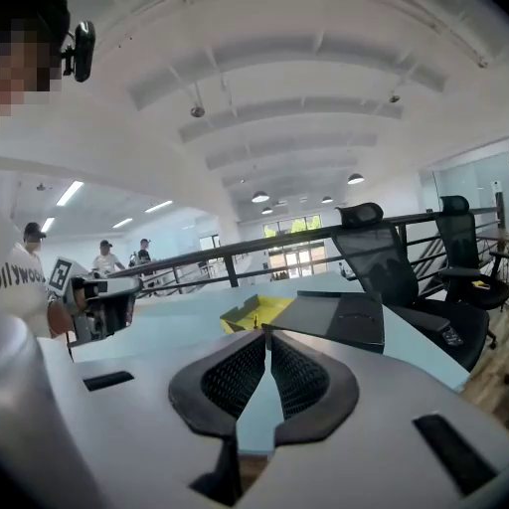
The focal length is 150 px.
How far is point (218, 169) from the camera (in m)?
4.292
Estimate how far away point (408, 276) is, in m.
0.698
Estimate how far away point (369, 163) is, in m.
4.276
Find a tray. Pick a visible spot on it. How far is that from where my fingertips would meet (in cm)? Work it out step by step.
Where the fingertips would meet: pixel (258, 327), depth ≈ 10.7 cm
Tray: pixel (249, 311), depth ≈ 54.1 cm
Ahead = object depth − fingertip depth = 54.1 − 10.7 = 43.4 cm
Right of the fingertips ≈ -6.4 cm
Down from the fingertips ≈ 15.4 cm
Total distance = √(ahead² + right² + down²) = √(43.4² + (-6.4)² + 15.4²) = 46.5 cm
